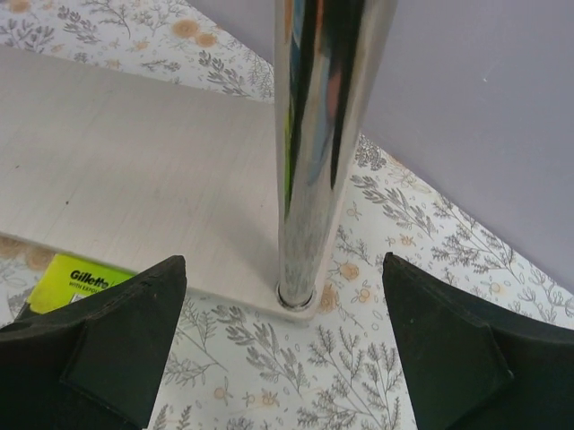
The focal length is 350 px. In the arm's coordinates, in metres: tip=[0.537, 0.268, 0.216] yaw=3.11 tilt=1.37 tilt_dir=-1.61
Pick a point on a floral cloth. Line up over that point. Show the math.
Floral cloth: at (246, 371)
Spot straight below the gripper: (281, 341)
Error right in the image ≈ -0.030 m
Error up in the image ≈ -0.026 m
Image right, in the arm's axes = (cos(yaw), sin(yaw)) = (cos(3.11), sin(3.11)) = (-1.000, 0.032)
Image up, in the arm's axes = (-sin(yaw), cos(yaw)) = (-0.032, -1.000)
Move = error right × image right + error up × image up = -0.030 × (-1.000, 0.032) + (-0.026) × (-0.032, -1.000) = (0.031, 0.025) m
Target = tip + move = (0.537, 0.268) + (0.031, 0.025) = (0.568, 0.293) m
Distance to move = √(0.031² + 0.025²) = 0.040 m
Lined up already (within 0.02 m)? 0.040 ≥ 0.02, so no
